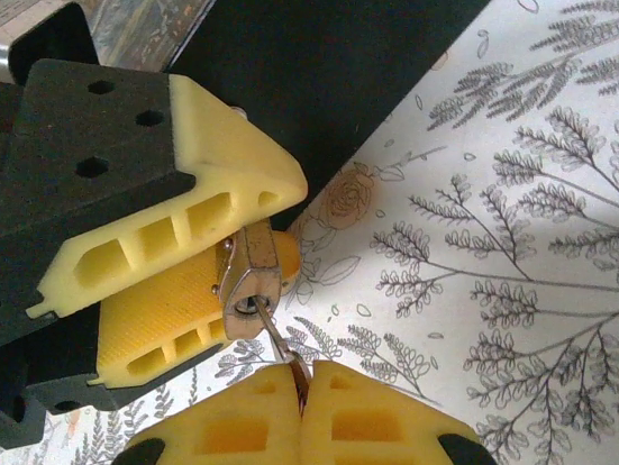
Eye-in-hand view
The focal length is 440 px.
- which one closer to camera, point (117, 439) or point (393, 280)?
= point (393, 280)
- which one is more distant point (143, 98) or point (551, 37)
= point (551, 37)
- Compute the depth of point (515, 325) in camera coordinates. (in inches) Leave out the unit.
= 4.8
